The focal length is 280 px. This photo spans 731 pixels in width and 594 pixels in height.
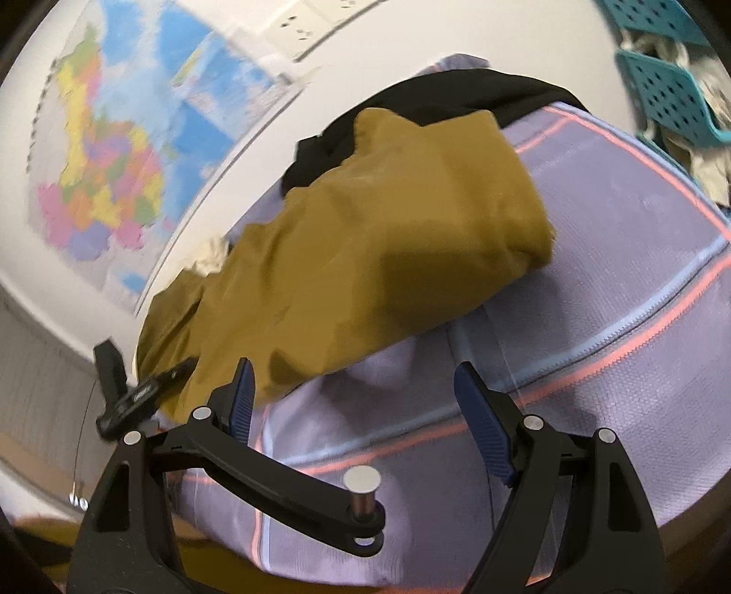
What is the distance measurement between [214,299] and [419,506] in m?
0.326

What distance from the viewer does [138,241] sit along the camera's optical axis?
1.829 ft

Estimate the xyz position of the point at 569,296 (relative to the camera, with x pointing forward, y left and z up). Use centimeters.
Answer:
(10.9, -9.6, 0.1)

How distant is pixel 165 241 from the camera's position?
1.884 feet

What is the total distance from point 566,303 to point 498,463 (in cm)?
8.3

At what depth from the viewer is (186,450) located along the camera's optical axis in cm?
6.3

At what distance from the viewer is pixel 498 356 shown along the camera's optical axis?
0.118 meters

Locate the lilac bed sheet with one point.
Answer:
(617, 293)

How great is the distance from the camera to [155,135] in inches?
14.52

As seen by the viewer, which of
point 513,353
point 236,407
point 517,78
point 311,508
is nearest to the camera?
point 311,508

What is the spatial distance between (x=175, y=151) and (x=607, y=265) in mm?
647

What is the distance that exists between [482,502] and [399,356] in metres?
0.092

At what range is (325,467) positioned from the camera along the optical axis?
0.488 ft

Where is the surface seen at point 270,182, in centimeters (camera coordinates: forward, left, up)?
(50.4, 19.0, 23.0)

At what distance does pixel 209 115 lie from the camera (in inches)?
14.69

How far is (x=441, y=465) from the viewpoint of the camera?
109mm

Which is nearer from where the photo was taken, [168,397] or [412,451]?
[412,451]

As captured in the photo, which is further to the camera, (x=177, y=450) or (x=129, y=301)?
(x=129, y=301)
